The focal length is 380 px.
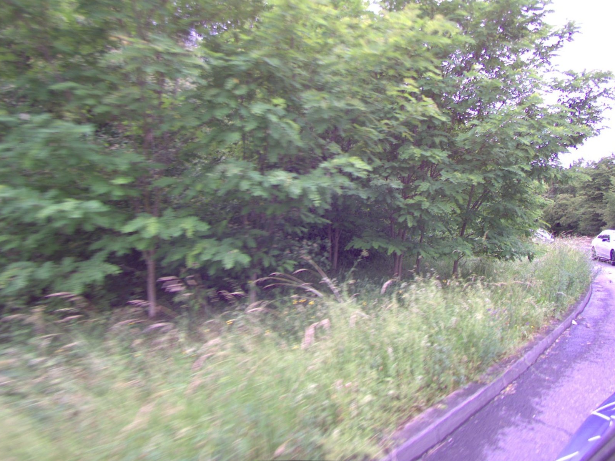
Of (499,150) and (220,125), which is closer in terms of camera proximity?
(220,125)

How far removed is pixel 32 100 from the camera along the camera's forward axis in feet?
10.5

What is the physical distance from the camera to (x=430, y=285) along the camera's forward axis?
685 cm

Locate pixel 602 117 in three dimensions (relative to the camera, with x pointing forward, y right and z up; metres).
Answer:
(7.35, 5.60, 2.07)

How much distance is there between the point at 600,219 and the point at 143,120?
4873 centimetres

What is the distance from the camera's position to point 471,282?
773cm

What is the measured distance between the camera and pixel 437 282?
7700 millimetres

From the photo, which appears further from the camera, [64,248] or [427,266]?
[427,266]

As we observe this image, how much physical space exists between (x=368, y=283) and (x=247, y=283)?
227 centimetres

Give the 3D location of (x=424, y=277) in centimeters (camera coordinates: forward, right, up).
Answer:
(837, 255, -99)

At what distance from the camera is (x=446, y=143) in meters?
6.70

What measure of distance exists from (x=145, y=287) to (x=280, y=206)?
9.91ft

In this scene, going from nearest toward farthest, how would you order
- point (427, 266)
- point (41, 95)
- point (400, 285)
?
point (41, 95) → point (400, 285) → point (427, 266)

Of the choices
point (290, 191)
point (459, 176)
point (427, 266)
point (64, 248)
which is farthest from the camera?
point (427, 266)

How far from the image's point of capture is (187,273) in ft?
13.2

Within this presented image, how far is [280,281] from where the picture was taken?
6.78 meters

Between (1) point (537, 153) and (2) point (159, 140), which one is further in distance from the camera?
(1) point (537, 153)

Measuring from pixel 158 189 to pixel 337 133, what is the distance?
1907 mm

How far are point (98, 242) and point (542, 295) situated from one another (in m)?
6.64

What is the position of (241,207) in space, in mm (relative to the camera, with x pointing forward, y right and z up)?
(4444, -768, 263)

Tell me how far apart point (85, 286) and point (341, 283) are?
4177 mm

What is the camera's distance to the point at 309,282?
694 centimetres

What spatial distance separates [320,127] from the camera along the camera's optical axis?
10.4ft
